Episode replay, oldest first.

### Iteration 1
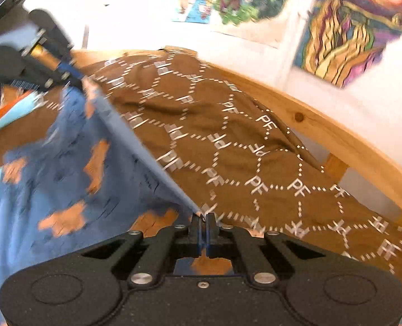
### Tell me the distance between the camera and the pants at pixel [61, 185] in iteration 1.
27.3 centimeters.

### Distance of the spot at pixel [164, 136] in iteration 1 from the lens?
33.2 centimeters.


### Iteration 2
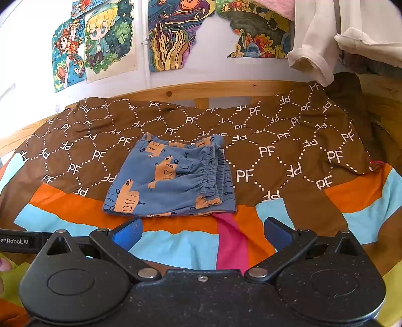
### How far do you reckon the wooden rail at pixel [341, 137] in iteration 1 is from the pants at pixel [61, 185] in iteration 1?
47.8 centimeters.

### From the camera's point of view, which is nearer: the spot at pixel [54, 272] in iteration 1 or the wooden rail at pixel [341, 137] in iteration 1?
The spot at pixel [54, 272] in iteration 1.

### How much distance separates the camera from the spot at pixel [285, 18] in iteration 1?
38.2 centimeters.

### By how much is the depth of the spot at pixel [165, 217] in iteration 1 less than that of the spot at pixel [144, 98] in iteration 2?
33.6 centimeters.

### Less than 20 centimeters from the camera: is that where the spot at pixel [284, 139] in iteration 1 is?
No.

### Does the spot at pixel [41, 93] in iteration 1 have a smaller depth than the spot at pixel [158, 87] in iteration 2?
Yes.

